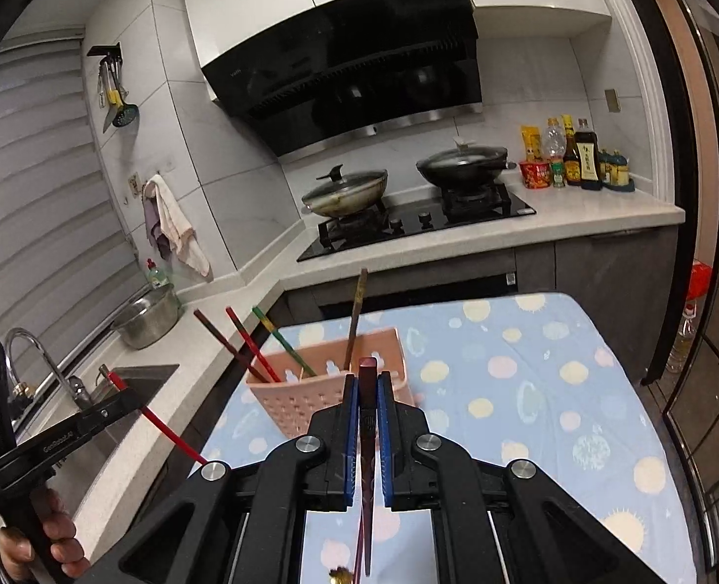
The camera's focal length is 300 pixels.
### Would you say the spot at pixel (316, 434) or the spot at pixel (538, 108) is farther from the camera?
The spot at pixel (538, 108).

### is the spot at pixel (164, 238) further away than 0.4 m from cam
Yes.

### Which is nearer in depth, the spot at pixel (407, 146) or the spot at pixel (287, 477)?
The spot at pixel (287, 477).

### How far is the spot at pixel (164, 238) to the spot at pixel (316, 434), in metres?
About 1.035 m.

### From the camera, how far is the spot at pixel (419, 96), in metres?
About 0.965 m.

